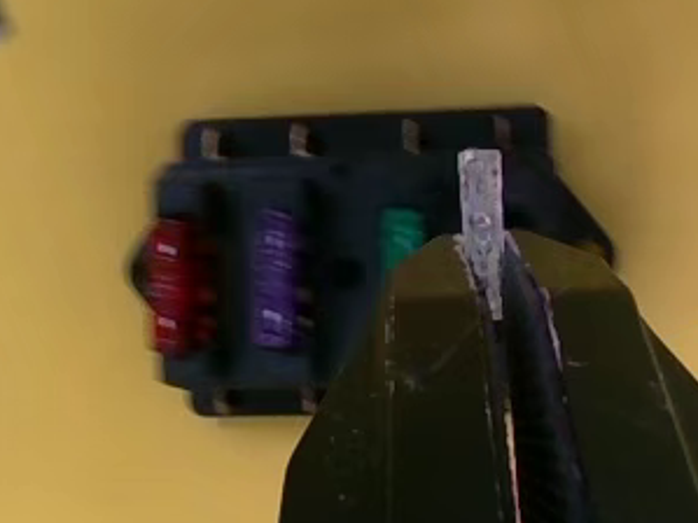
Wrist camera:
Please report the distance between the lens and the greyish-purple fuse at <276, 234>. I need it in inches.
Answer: 5.5 in
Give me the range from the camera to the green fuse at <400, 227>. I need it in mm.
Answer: 139 mm
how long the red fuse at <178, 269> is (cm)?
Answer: 2.1 cm
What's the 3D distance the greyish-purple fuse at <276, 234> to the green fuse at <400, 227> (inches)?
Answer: 0.7 in
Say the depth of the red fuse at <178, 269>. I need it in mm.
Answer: 140 mm
